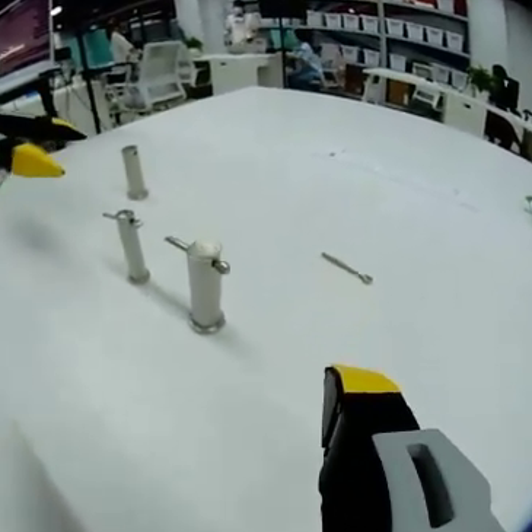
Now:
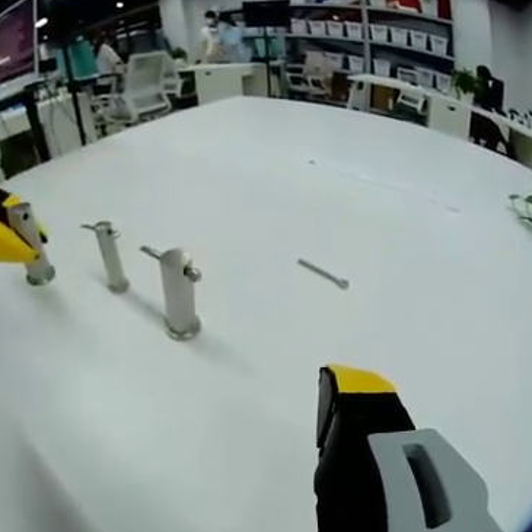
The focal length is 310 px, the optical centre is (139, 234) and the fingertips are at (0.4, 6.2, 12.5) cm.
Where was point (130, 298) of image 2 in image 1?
[151, 289]
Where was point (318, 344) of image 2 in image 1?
[338, 339]
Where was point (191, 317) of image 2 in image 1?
[216, 310]
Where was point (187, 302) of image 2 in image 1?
[213, 295]
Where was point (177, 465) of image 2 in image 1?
[195, 464]
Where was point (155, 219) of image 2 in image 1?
[175, 209]
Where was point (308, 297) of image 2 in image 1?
[330, 292]
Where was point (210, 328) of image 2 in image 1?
[233, 322]
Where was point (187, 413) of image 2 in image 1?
[208, 410]
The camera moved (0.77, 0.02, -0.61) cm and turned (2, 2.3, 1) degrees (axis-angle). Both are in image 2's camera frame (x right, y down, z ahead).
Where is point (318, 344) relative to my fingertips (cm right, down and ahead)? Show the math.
In image 1: (338, 339)
Lens distortion: too large to triangulate
Depth by eye ≈ 17.7 cm
Right of the camera ≈ 12.2 cm
Down from the camera ≈ 7.5 cm
Offset = (right, down, depth) − fingertips = (12.2, 7.5, 17.7) − (0.4, 6.2, 12.5) = (11.8, 1.3, 5.2) cm
If I closed now, would that point be between the fingertips? no
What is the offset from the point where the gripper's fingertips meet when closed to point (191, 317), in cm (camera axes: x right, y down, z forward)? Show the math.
In image 1: (216, 310)
Lens distortion: small
Without the rotation = (216, 310) rotated by (-2, -2.3, -1) degrees = (205, 320)
Parallax in x = 205 − 191 = 14 px
Pixels from centre = 205 − 139 = 66 px
Depth = (focal length × move right − pixels from centre × move ahead) / parallax = (310 × 0.77 − 66 × (-0.61)) / 14 = (238.7 − (-40.26)) / 14 = 278.96 / 14 = 19.9 cm
Right of the camera ≈ 3.5 cm
Down from the camera ≈ 5.5 cm
Offset = (right, down, depth) − fingertips = (3.5, 5.5, 19.9) − (0.4, 6.2, 12.5) = (3.1, -0.7, 7.4) cm
If I closed now, would that point be between the fingertips? no
